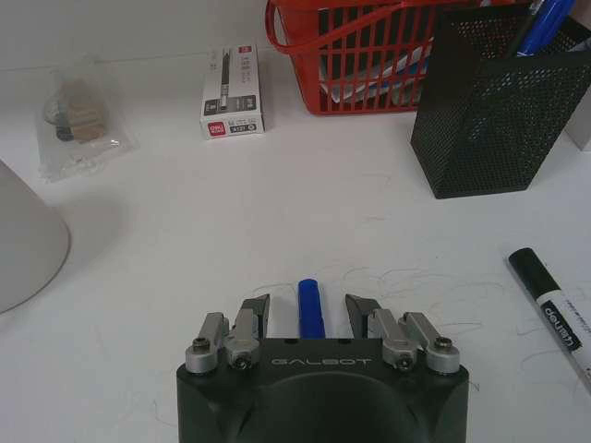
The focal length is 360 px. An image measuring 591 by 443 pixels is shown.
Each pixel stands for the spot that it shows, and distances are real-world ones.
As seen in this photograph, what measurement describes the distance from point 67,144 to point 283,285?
27.0 centimetres

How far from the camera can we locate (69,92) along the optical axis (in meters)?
0.407

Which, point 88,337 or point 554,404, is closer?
point 554,404

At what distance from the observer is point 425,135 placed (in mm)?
288

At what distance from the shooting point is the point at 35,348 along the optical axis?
0.228 metres

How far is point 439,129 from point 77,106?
0.363m

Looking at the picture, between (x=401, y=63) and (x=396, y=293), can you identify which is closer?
(x=396, y=293)

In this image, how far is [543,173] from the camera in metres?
0.289

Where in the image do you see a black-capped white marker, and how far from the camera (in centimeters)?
(552, 310), 20.7 centimeters

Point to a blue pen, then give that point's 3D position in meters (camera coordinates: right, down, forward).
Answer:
[309, 306], at (0.011, 0.049, 0.213)

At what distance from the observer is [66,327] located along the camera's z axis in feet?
0.774

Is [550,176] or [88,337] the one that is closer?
[88,337]

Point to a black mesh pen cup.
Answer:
(499, 101)

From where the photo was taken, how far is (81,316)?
241 mm

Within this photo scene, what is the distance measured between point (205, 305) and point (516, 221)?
0.750ft

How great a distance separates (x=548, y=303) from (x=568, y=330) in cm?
1.7

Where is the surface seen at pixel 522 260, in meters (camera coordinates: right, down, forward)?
(0.146, 0.023, 0.227)

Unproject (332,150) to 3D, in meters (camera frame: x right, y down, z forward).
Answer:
(0.038, -0.066, 0.326)

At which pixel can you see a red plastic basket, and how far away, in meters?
(355, 56), 0.300 meters

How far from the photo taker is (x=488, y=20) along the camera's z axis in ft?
0.806

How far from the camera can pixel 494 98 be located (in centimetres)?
21.5
